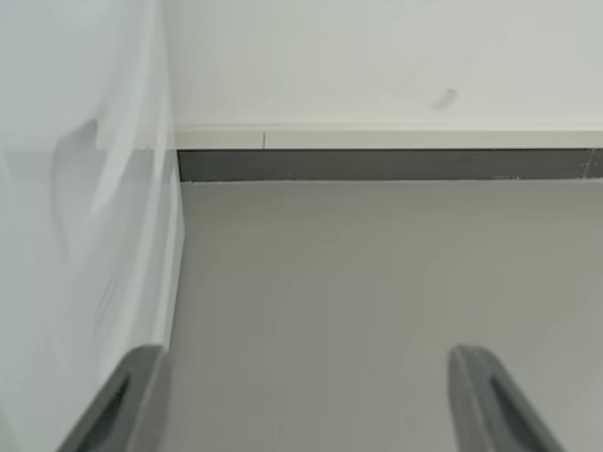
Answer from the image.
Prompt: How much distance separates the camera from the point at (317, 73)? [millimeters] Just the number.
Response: 812

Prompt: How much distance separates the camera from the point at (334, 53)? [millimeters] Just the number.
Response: 800

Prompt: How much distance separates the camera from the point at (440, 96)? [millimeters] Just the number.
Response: 828

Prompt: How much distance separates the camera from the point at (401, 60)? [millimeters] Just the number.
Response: 803

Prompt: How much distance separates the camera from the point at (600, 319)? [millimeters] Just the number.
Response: 704

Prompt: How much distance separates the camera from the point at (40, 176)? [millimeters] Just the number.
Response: 293

